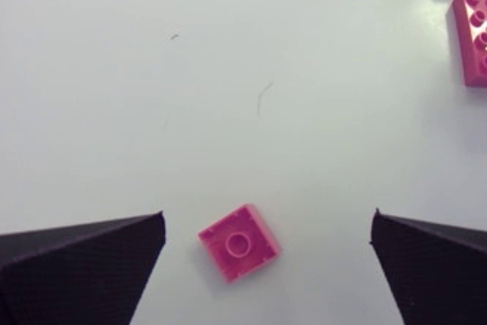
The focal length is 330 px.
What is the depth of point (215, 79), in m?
0.21
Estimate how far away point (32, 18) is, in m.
0.25
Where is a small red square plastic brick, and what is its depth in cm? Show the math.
Pixel: (240, 242)
Endpoints: (224, 218), (255, 267)
Size in the image = sqrt((255 - 224)^2 + (267 - 218)^2) = 58 px
True size ≈ 3.0 cm
Distance = focal length * true size / size in the image = 330 * 3.0 / 58 = 17.1 cm
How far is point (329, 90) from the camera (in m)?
0.19
